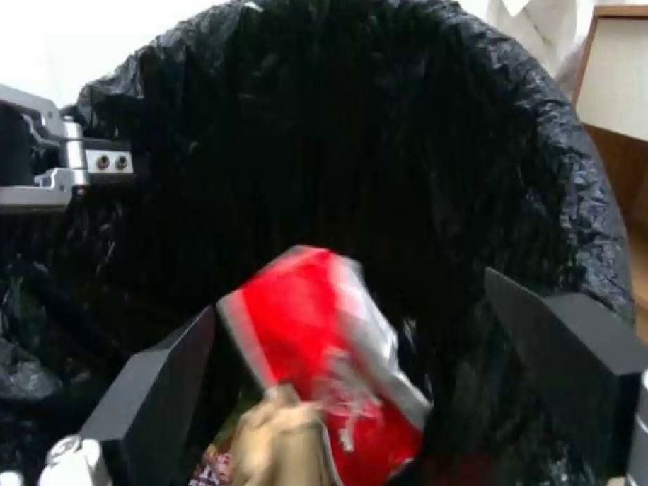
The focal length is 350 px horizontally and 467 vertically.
nearer to lens (pixel column 643, row 212 / pixel column 14, row 9): pixel column 14, row 9
nearer to lens (pixel column 160, row 10 / pixel column 372, row 26): pixel column 372, row 26
nearer to lens (pixel column 12, row 170 / pixel column 160, row 134): pixel column 12, row 170
